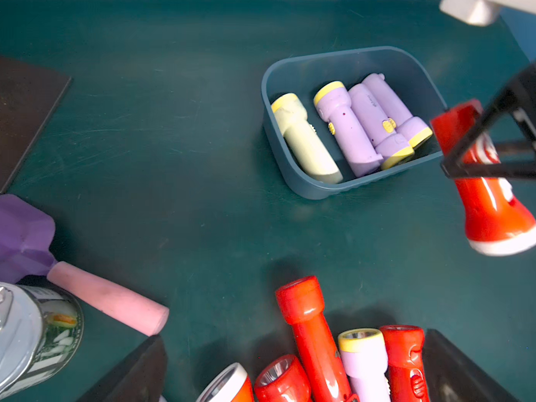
Is it accurate to tell a viewer of this photo that the pink handle at (x=121, y=303) sits on the right side of the red flashlight at (x=301, y=300)?
no
If the red flashlight at (x=301, y=300) slides right in the image, does the sideways gap between it and the pink handle at (x=121, y=303) get smaller?
no
Which way should the tin can at (x=3, y=330) slide to reach the nearer side edge of the photo, left or right?
left
